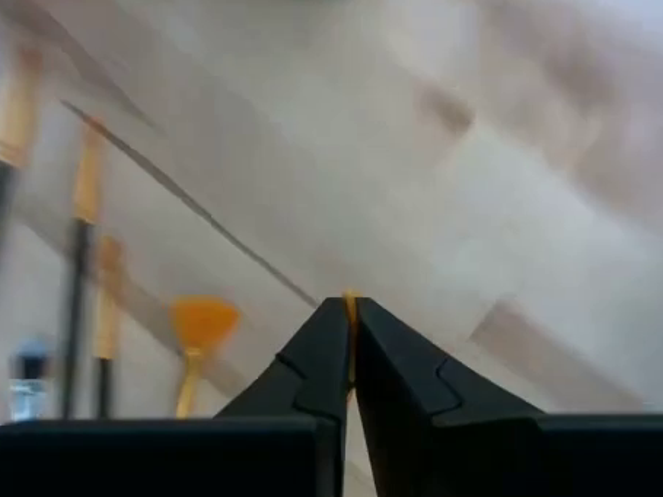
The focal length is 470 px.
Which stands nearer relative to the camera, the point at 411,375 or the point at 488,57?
the point at 411,375

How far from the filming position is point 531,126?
0.540ft

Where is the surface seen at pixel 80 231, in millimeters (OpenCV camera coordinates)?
(-91, -6, 168)

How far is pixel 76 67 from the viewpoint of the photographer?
17.2cm

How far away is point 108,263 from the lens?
0.167 meters

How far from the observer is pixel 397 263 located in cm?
16.4

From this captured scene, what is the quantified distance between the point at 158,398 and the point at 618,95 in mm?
190

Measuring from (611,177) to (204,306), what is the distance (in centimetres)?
14.6

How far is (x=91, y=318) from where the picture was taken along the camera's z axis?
16.6cm

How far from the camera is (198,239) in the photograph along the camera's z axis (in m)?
0.167

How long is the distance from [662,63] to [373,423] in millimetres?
161

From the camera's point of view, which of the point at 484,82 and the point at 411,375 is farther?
the point at 484,82

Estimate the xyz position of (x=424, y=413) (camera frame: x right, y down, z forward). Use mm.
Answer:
(12, 21, 62)

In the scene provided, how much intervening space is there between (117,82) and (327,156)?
0.273ft

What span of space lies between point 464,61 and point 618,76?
0.053 m

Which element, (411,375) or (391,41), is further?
(391,41)

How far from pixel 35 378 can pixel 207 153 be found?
100 millimetres

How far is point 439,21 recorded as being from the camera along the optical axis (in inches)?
6.60

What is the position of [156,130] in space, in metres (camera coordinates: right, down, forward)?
(-0.064, -0.043, 0.169)

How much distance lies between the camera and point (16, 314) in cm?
16.7

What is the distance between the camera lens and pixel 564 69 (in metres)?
0.165
